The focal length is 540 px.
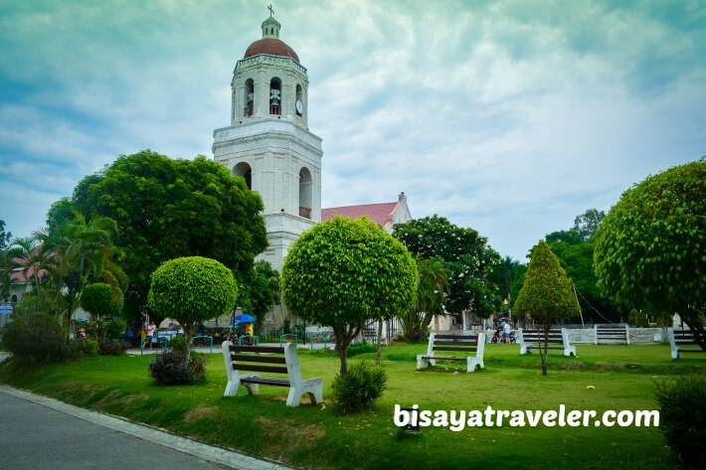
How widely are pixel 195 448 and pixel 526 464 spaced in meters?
4.90

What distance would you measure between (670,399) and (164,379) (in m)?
10.1

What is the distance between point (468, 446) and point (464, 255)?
32174 millimetres

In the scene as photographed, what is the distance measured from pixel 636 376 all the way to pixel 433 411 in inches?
326

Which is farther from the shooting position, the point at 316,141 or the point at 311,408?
the point at 316,141

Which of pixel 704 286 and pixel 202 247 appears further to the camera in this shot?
pixel 202 247

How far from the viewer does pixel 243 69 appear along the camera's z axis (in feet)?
134

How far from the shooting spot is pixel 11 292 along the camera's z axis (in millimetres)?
56250

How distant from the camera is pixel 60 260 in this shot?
20.7m

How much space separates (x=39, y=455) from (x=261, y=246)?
25.3 meters

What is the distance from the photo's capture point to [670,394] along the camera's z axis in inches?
240

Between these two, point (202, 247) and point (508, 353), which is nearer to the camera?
point (508, 353)

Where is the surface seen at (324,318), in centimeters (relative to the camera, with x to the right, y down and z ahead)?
(-49, 144, 931)

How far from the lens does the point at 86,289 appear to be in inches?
834

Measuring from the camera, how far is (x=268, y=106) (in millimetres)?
41062

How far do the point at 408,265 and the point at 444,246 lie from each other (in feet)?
95.5

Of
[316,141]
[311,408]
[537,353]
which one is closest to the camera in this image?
[311,408]

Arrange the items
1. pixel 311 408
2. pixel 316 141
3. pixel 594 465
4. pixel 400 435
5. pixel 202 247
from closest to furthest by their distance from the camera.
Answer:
pixel 594 465, pixel 400 435, pixel 311 408, pixel 202 247, pixel 316 141

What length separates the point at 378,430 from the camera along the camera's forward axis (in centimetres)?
734

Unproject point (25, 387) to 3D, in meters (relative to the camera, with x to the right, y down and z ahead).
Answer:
(-9.48, 4.40, 15.59)

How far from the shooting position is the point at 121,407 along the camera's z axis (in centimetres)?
1100

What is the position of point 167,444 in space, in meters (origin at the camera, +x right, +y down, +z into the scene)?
(-2.90, 3.28, 8.42)

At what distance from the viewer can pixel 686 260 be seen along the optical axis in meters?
6.23
